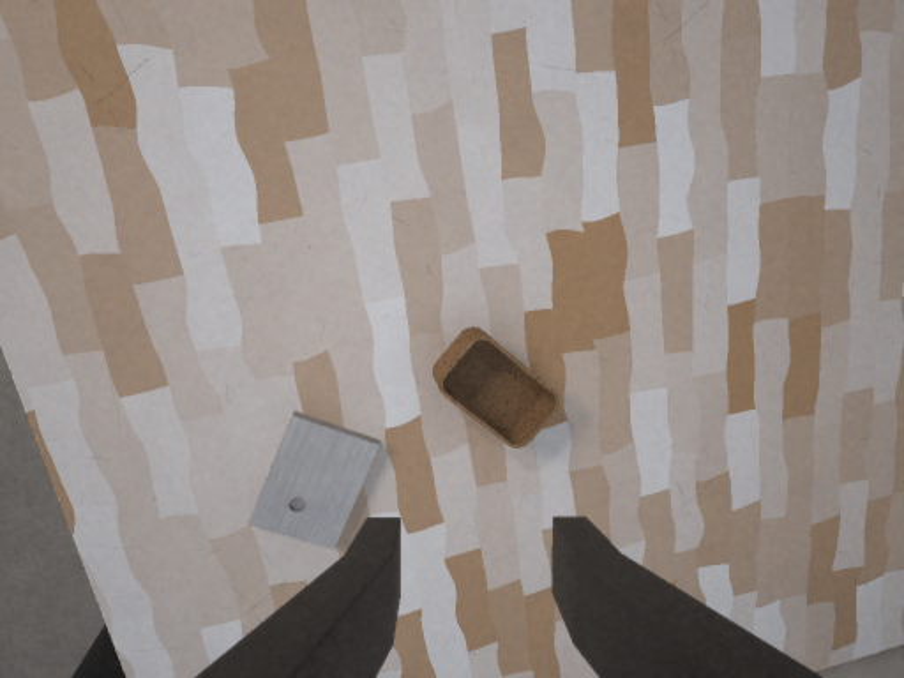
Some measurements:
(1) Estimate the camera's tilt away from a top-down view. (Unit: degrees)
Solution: 16
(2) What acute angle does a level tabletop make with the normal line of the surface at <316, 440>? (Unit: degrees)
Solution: 90
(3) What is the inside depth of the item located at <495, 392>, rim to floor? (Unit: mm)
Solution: 28
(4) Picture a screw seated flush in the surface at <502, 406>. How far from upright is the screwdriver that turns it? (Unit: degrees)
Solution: 0
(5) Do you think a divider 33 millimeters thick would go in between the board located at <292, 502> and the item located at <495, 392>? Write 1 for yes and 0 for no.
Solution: 1
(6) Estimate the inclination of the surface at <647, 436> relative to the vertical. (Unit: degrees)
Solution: 90
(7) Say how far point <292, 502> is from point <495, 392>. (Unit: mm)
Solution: 168
